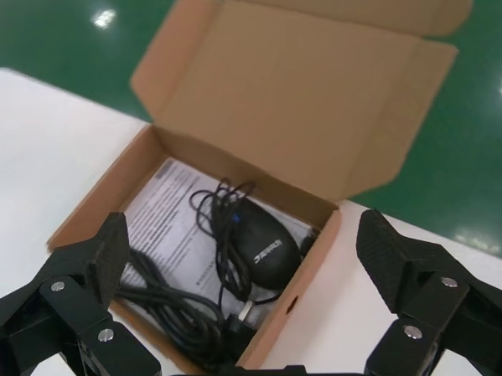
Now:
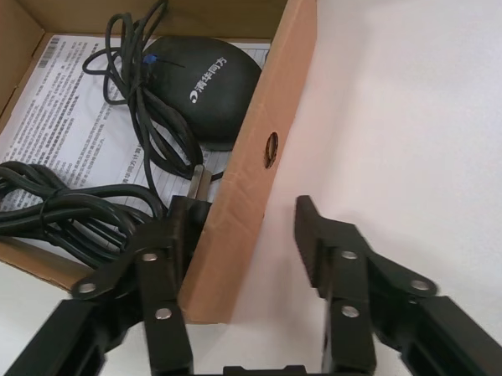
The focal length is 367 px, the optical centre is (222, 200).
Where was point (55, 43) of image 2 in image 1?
[170, 164]
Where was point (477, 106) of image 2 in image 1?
hidden
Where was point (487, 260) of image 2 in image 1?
out of view
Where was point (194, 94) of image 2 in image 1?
[257, 257]
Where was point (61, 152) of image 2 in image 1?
[159, 247]
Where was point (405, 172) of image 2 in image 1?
[365, 339]
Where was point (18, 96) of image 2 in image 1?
[136, 193]
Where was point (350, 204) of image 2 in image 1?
[329, 347]
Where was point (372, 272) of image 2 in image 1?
on the gripper
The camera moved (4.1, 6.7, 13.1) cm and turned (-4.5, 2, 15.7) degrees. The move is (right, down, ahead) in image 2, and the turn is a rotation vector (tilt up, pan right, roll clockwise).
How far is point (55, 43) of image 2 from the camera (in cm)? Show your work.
Match in image 1: (170, 164)
Lens distortion: small
Corrected for the turn = (170, 164) rotated by (4.5, -2, -15.7) degrees = (145, 152)
Shift in y = 152 − 43 = 109 px
Pixels from centre = 152 − 200 = -48 px
Depth = (focal length × move down − pixels from centre × move ahead) / shift = (367 × 6.7 − (-48) × 13.1) / 109 = (2458.9 − (-628.8)) / 109 = 3087.7 / 109 = 28.3 cm
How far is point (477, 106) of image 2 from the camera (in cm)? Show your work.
Match in image 1: hidden, so can't triangulate
Depth by eye ≈ 16.6 cm
